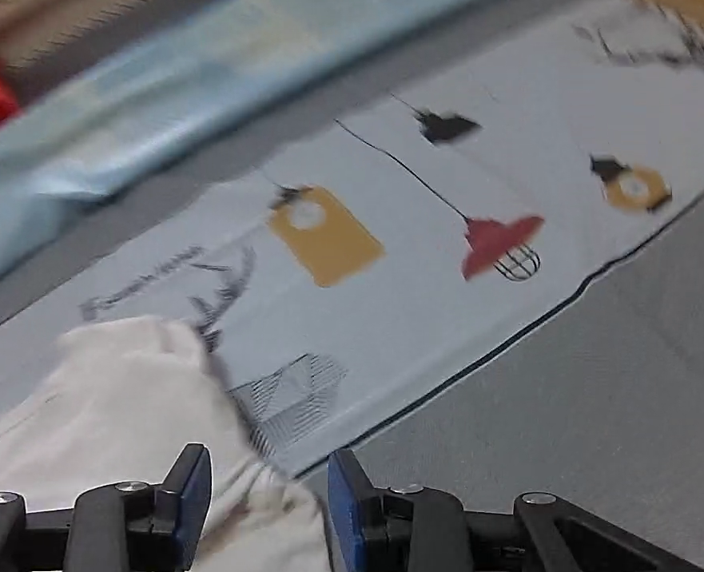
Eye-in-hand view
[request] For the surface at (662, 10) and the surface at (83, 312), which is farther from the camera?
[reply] the surface at (662, 10)
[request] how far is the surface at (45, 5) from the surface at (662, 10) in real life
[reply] 1132 mm
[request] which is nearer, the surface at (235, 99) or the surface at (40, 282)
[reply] the surface at (40, 282)
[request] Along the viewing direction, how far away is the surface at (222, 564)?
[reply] 325 mm
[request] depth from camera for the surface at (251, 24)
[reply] 786 mm
